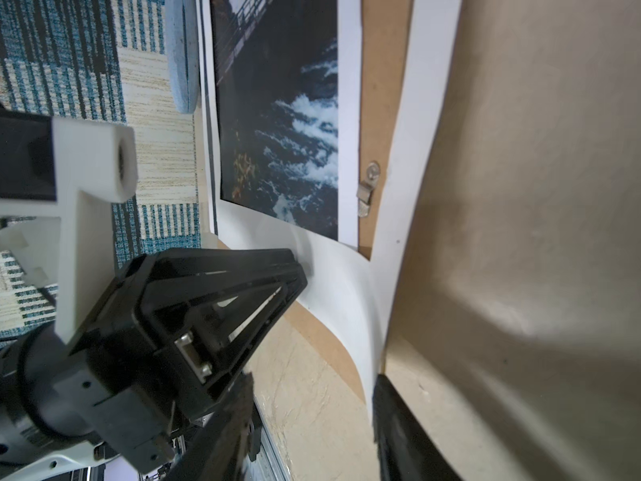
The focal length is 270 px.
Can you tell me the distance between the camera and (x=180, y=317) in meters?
0.122

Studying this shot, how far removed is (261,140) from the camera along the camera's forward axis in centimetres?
20.3

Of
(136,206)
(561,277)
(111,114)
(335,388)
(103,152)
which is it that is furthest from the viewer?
(136,206)

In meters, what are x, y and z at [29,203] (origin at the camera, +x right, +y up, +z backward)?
(-0.110, 0.013, -0.098)

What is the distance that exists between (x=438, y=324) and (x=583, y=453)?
0.043 meters

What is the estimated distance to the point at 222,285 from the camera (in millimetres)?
132

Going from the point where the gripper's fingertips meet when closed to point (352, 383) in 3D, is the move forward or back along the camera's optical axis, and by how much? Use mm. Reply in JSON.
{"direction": "forward", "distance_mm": 52}

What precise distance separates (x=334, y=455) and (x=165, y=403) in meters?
0.115

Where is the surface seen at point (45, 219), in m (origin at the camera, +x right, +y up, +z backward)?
(-0.121, 0.008, -0.114)

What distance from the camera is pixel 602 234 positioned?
61mm

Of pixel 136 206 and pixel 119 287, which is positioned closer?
pixel 119 287

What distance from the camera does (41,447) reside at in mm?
117

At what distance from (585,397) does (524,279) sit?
28 millimetres

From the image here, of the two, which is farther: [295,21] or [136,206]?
[136,206]

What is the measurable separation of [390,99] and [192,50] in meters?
0.366

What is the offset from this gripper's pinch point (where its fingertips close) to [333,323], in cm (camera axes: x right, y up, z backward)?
(1.1, 0.6, -5.7)

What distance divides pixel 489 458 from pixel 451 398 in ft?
0.058

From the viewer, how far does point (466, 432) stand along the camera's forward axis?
9.5 centimetres

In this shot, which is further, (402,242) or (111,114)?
(111,114)

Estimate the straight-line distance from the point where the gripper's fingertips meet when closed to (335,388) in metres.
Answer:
0.079

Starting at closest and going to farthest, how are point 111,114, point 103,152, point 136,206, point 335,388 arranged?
point 103,152, point 335,388, point 111,114, point 136,206

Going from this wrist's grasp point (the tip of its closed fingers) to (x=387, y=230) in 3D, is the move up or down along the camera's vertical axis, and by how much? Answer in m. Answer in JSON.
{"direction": "up", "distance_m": 0.053}

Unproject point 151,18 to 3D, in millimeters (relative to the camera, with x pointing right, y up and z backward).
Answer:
(-284, 348, -438)

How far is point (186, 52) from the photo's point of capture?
34.5 centimetres

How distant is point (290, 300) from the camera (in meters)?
0.156

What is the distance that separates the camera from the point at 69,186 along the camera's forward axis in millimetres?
101

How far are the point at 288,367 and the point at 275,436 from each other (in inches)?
3.86
